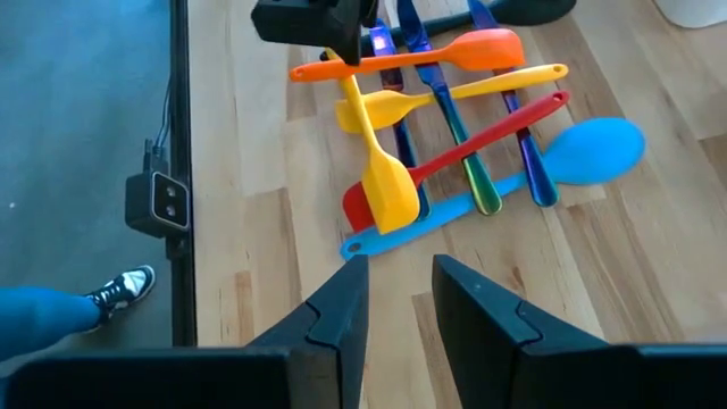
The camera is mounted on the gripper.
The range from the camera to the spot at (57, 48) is 171.5 centimeters.
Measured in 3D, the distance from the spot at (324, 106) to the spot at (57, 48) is 206.7 centimeters.
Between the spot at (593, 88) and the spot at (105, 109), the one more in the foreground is the spot at (593, 88).
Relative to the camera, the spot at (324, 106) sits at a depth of 36.7 centimeters.
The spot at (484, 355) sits 7.1 centimeters from the camera.
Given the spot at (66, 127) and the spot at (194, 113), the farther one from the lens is the spot at (66, 127).
